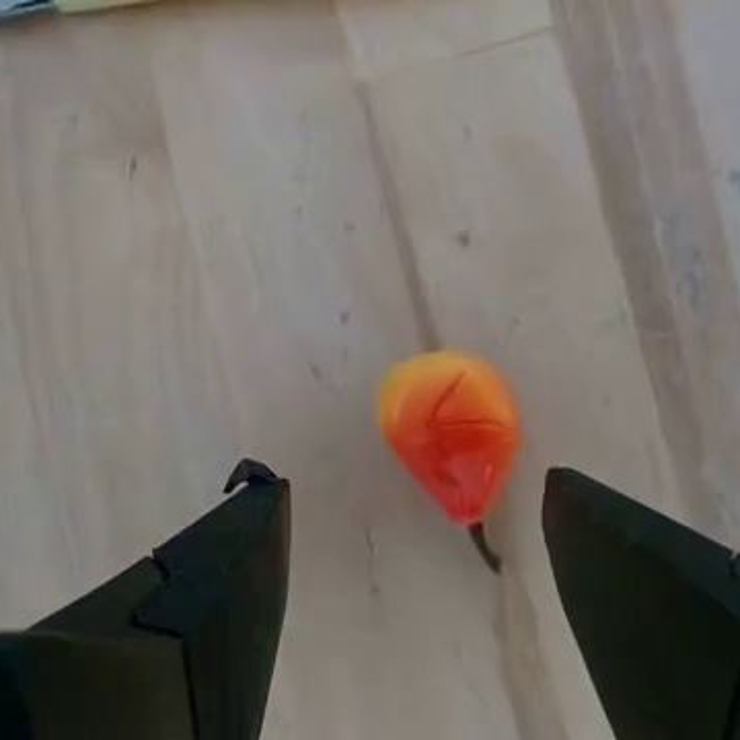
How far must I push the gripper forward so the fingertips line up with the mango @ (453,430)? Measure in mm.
17 mm
